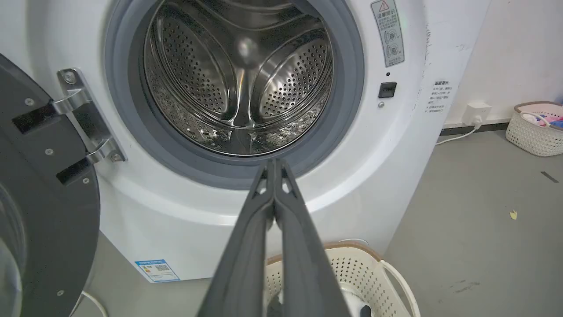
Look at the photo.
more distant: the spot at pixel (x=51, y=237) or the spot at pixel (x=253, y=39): The spot at pixel (x=253, y=39).
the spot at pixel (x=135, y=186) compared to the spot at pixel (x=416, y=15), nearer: The spot at pixel (x=416, y=15).
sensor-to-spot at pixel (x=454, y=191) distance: 74.6 centimetres.
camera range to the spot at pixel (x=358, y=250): 45.9 centimetres.
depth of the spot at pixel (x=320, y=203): 41.0 centimetres.
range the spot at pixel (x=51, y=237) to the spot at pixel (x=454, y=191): 103.6 centimetres.
